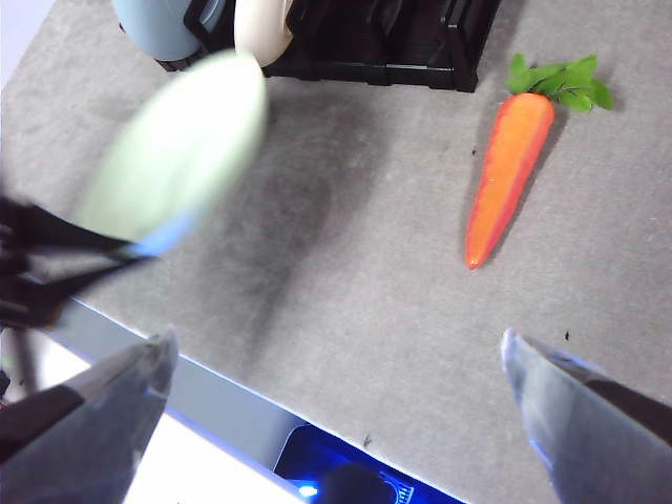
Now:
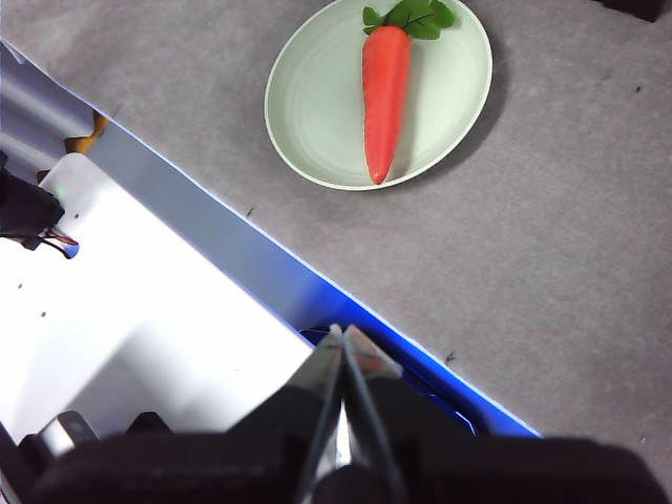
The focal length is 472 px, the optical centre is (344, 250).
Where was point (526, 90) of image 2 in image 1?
[383, 176]
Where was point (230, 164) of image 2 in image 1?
[148, 299]
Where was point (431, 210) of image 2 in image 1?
[326, 301]
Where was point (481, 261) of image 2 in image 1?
[377, 339]
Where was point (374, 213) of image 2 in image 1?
[278, 316]
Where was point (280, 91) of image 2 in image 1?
hidden
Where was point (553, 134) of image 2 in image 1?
[413, 208]
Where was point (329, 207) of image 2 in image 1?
[239, 319]
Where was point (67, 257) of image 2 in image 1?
hidden
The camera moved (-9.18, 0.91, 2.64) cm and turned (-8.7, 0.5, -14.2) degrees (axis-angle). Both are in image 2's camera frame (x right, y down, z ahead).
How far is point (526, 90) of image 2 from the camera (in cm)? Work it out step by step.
Match in image 1: (383, 176)
Lens distortion: small
Without the rotation = (383, 176) rotated by (8.7, -0.5, 14.2) degrees = (407, 113)
Parallax in x = 407 - 526 = -119 px
Pixels from centre = 407 - 344 = 63 px
Depth = (focal length * move right - pixels from centre * move ahead) / parallax = (472 * (-9.18) - 63 * 2.64) / (-119) = (-4332.96 - 166.32) / (-119) = -4499.28 / (-119) = 37.8 cm
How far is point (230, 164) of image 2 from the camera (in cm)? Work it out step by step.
Match in image 1: (148, 299)
Lens distortion: small
Without the rotation = (148, 299) rotated by (8.7, -0.5, 14.2) degrees = (145, 177)
Parallax in x = 145 - 230 = -85 px
Pixels from centre = 145 - 344 = -199 px
Depth = (focal length * move right - pixels from centre * move ahead) / parallax = (472 * (-9.18) - (-199) * 2.64) / (-85) = (-4332.96 - (-525.36)) / (-85) = -3807.6 / (-85) = 44.8 cm
